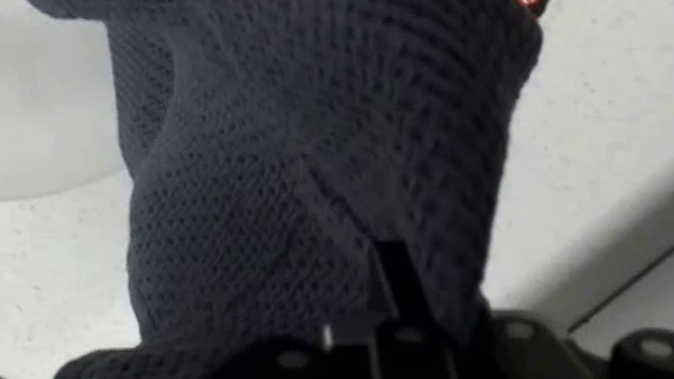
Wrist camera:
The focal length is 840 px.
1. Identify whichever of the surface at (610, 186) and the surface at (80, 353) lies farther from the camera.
surface at (610, 186)
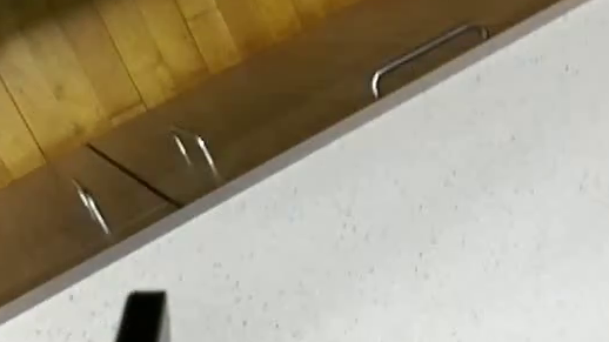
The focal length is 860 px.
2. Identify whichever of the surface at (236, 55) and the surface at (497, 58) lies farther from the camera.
surface at (236, 55)
